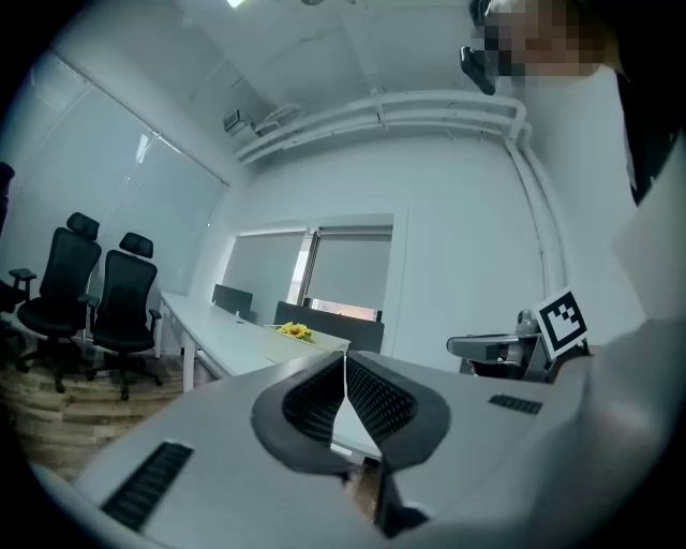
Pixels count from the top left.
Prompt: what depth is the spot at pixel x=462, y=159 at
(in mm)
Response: 1016

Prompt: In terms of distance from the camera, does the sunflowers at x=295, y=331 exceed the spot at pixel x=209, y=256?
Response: No.

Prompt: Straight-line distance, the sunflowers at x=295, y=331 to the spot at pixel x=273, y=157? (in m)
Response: 2.666

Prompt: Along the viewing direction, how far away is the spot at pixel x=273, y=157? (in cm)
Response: 210.7

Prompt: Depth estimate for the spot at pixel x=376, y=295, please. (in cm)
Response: 118.1

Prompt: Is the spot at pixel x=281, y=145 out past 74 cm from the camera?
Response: Yes.

